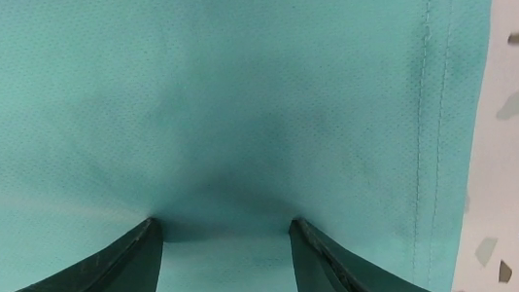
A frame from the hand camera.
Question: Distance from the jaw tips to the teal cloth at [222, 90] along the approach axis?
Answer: 0.022 m

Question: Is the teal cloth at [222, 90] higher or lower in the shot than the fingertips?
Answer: higher

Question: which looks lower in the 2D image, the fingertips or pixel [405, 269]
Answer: pixel [405, 269]

